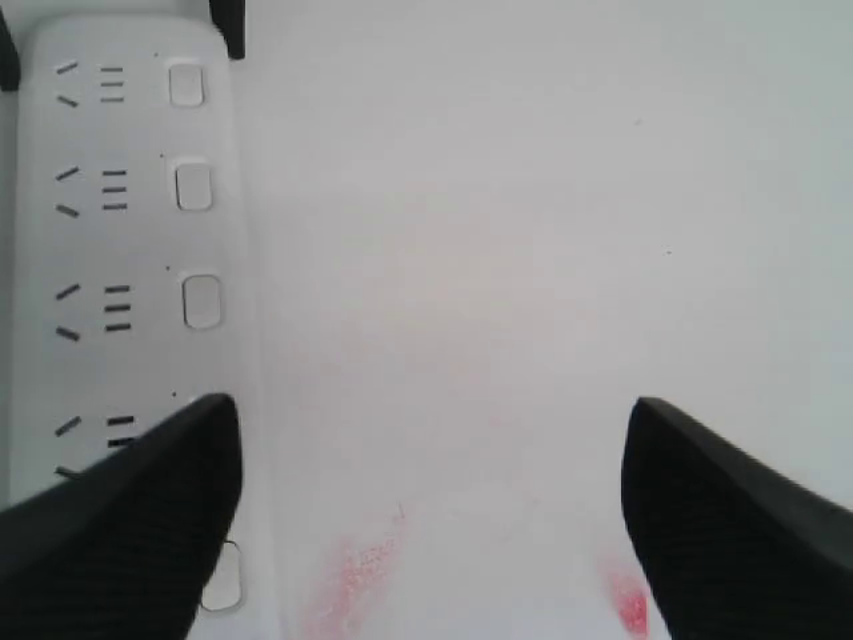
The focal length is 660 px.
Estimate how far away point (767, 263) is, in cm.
30.4
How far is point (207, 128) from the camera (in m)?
0.238
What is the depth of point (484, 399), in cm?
25.5
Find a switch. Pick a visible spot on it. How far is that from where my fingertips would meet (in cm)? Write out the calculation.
Where the fingertips would meet: pixel (433, 477), depth ≈ 12.0 cm
Switch: pixel (203, 290), depth ≈ 21.8 cm
Forward = object depth − fingertip depth = 21.8 − 12.0 = 9.8 cm
Right of the fingertips ≈ -7.5 cm
Down from the fingertips ≈ -3.5 cm
Distance = √(forward² + right² + down²) = √(9.8² + (-7.5)² + (-3.5)²) = 12.8 cm
